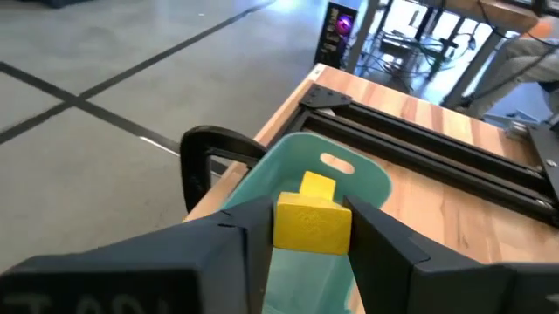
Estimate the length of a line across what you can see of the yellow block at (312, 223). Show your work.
True span: about 2.5 cm
Opposite edges: (275, 219), (351, 228)
Apparent span = sqrt((351 - 275)^2 + (228 - 219)^2) = 77 px
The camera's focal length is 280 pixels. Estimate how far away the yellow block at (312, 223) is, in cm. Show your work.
Distance = focal length * true span / apparent span = 280 * 2.5 / 77 = 9.1 cm
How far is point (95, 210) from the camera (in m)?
1.141
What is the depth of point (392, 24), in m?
2.669
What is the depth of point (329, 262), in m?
0.238
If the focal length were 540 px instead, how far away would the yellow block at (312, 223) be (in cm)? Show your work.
Distance = focal length * true span / apparent span = 540 * 2.5 / 77 = 17.5 cm
